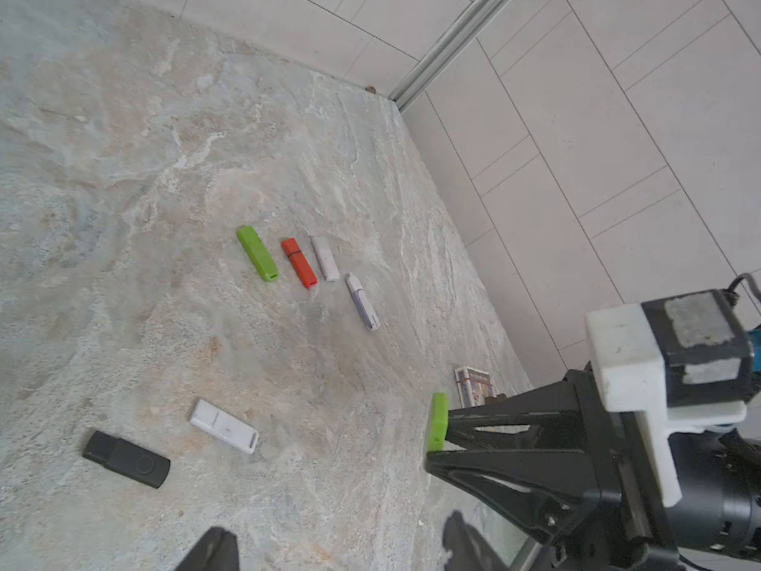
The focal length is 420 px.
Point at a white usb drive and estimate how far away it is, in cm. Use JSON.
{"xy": [222, 425], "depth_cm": 32.2}
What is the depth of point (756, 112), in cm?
54.6
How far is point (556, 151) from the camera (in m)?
0.701
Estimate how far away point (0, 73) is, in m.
0.317
